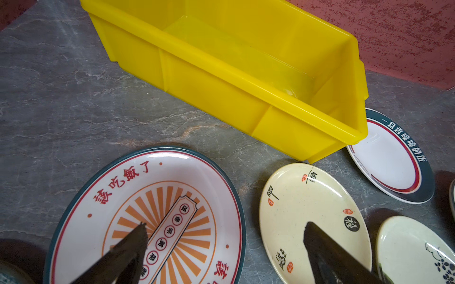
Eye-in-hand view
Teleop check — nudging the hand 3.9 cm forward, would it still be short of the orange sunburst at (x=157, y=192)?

Yes.

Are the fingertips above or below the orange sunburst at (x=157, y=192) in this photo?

In the photo, the fingertips are below the orange sunburst at (x=157, y=192).

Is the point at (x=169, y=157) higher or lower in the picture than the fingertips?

The point at (x=169, y=157) is higher in the picture.

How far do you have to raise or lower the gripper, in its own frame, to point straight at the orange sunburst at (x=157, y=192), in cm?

Move the gripper 4.7 cm down.

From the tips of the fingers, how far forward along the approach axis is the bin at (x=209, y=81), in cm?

About 15.0 cm.

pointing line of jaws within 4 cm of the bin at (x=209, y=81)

No.

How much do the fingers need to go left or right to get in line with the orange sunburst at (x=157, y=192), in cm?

Probably 7.9 cm to the left.

